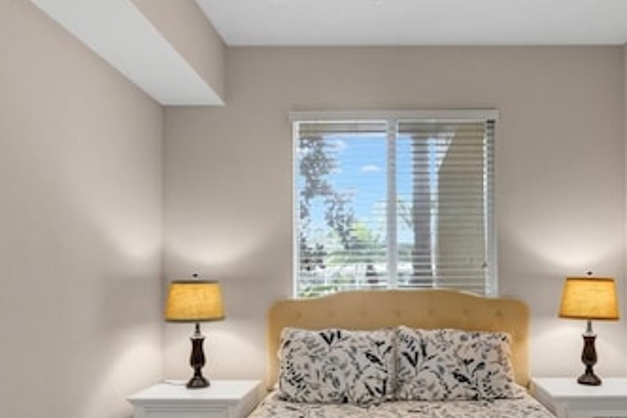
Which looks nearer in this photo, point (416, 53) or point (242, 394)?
point (242, 394)

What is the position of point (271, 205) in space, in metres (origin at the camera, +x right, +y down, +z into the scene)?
(-0.24, -0.01, 3.39)

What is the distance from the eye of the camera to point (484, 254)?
10.5ft

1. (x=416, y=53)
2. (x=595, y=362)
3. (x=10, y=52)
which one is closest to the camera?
(x=10, y=52)

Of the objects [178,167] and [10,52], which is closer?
[10,52]

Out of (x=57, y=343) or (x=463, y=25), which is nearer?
(x=57, y=343)

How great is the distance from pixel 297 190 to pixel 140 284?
3.52 feet

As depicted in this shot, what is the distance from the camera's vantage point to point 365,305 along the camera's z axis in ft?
10.4

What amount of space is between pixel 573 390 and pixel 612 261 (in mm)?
914

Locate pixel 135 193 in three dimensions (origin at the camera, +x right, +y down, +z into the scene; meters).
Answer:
(-0.97, -0.06, 3.16)

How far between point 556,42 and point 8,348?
10.6 feet

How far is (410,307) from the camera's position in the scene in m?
3.11

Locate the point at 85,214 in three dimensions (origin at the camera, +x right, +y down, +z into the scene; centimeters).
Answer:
(-104, 5, 269)

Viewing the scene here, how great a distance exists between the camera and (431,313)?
309 centimetres

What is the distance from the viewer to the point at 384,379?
2599 millimetres

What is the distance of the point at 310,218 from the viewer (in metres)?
3.40

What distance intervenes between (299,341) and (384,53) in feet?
6.02

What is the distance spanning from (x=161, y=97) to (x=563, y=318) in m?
2.71

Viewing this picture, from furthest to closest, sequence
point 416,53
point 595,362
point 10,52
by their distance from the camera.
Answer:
point 416,53
point 595,362
point 10,52

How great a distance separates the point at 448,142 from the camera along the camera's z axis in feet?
10.9

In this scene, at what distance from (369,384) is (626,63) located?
2492 mm

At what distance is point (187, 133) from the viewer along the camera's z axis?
352 cm

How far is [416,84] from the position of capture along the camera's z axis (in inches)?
132
